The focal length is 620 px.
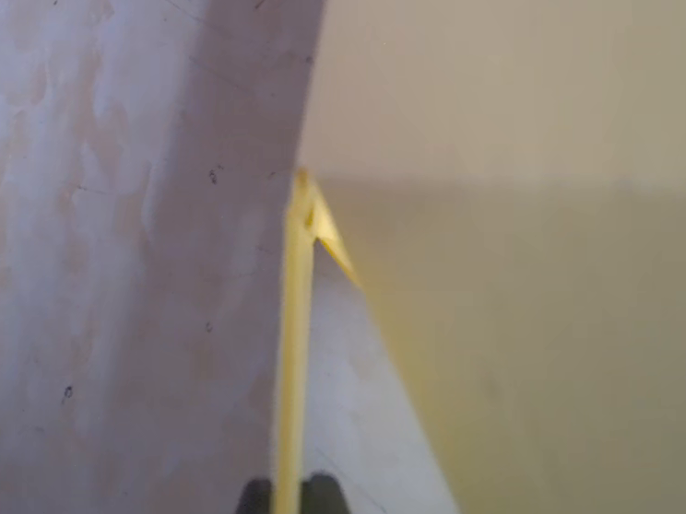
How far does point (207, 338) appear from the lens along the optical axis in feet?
0.593

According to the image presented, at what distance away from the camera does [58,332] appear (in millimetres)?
197

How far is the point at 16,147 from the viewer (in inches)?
8.23

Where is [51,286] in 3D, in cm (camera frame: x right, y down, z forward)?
(-9.5, 0.8, 19.9)

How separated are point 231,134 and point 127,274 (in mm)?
52

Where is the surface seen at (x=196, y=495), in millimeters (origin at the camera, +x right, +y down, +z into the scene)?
(-40, 59, 178)

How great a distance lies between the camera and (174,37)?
192mm

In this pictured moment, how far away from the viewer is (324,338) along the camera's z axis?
16.9cm

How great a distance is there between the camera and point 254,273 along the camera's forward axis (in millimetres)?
178

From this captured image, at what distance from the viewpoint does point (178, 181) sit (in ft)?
0.616

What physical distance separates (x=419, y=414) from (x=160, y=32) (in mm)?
134

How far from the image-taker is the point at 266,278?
0.176m

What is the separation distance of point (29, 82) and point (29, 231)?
0.168 feet

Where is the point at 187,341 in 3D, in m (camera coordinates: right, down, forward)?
(-0.045, 0.022, 0.182)

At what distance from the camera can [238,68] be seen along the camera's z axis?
184mm
